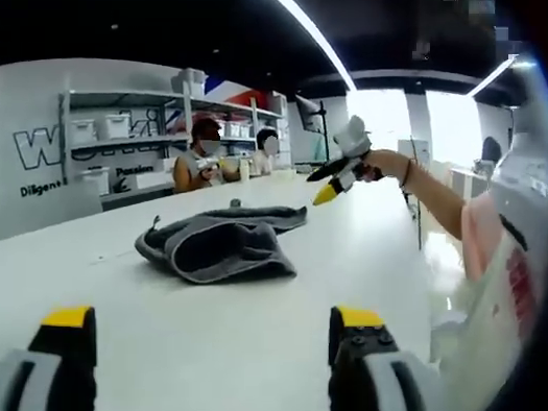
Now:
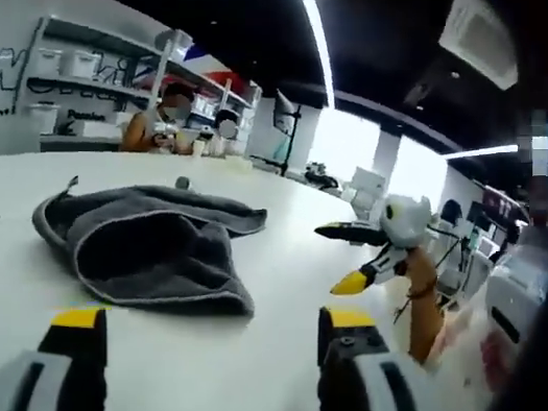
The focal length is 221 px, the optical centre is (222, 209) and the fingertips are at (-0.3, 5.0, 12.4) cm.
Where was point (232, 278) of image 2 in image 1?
[275, 252]
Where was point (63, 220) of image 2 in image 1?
[157, 244]
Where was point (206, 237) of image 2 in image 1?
[255, 232]
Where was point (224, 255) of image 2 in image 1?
[270, 240]
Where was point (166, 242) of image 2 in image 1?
[230, 241]
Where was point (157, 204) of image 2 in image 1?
[218, 220]
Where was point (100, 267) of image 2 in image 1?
[191, 264]
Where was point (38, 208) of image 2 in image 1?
[137, 239]
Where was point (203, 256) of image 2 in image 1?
[254, 244]
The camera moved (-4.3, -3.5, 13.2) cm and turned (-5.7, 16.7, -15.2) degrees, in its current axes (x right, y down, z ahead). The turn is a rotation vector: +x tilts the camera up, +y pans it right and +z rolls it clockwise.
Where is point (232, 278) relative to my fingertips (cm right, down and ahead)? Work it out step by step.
Same point in image 1: (275, 252)
Lens distortion: small
With the camera's turn undone = (275, 252) rotated by (5.7, -16.7, 15.2) degrees = (200, 233)
Shift in y = 233 - 278 = -45 px
Pixels from centre = 233 - 209 = 24 px
Depth = (focal length * move down - pixels from centre * move ahead) / shift = (221 * (-3.5) - 24 * 13.2) / (-45) = (-773.5 - 316.8) / (-45) = -1090.3 / (-45) = 24.2 cm
Right of the camera ≈ 1.1 cm
Down from the camera ≈ 7.8 cm
From the fingertips = (right, down, depth) - fingertips = (1.1, 7.8, 24.2) - (-0.3, 5.0, 12.4) = (1.4, 2.8, 11.8) cm
Between the fingers? no
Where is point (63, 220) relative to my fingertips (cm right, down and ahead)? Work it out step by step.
Same point in image 1: (157, 244)
Lens distortion: large, but it has little effect on this depth
With the camera's turn undone = (157, 244) rotated by (5.7, -16.7, 15.2) degrees = (74, 195)
Shift in y = 195 - 220 = -25 px
Pixels from centre = 195 - 209 = -14 px
Depth = (focal length * move down - pixels from centre * move ahead) / shift = (221 * (-3.5) - (-14) * 13.2) / (-25) = (-773.5 - (-184.8)) / (-25) = -588.7 / (-25) = 23.5 cm
Right of the camera ≈ -21.1 cm
Down from the camera ≈ 1.4 cm
From the fingertips = (right, down, depth) - fingertips = (-21.1, 1.4, 23.5) - (-0.3, 5.0, 12.4) = (-20.8, -3.6, 11.1) cm
Between the fingers? no
